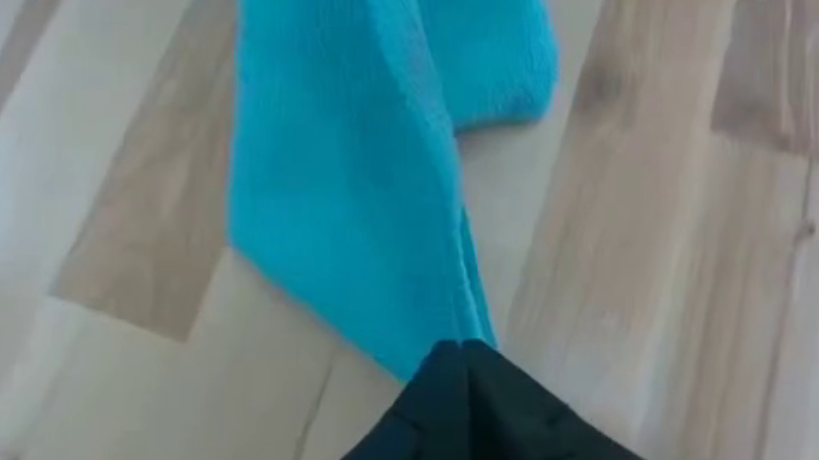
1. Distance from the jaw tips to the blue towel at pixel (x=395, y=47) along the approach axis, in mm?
56 mm.
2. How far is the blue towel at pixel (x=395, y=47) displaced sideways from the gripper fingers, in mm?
Left by 12 mm.
